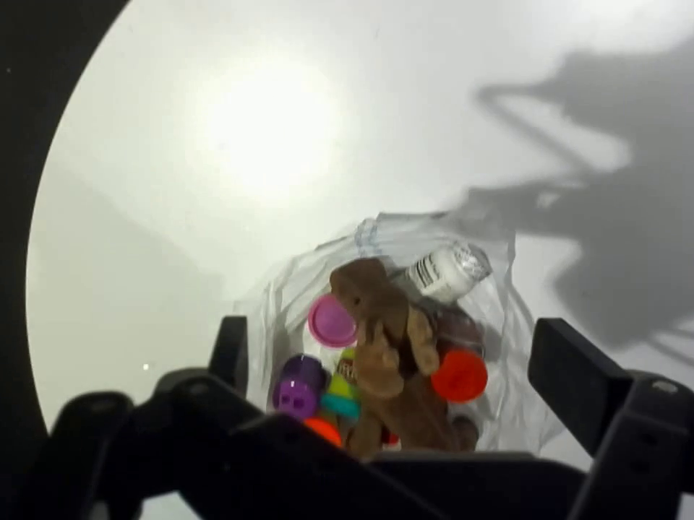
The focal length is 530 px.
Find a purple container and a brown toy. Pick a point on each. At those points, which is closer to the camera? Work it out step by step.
Purple container: at (303, 378), depth ≈ 50.8 cm
Brown toy: at (374, 300), depth ≈ 44.4 cm
Compare the depths: 44.4 < 50.8
Closer: brown toy
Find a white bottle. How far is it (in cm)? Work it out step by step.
Position in the image: (444, 275)
Opposite edges: (421, 292), (481, 249)
Size in pixels = sqrt((481 - 421)^2 + (292 - 249)^2) = 74 px
Actual size ≈ 6.1 cm
Depth = focal length * actual size / size in pixels = 530 * 6.1 / 74 = 43.7 cm
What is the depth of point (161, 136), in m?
0.528
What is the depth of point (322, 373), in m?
0.529
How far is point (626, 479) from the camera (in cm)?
8.2
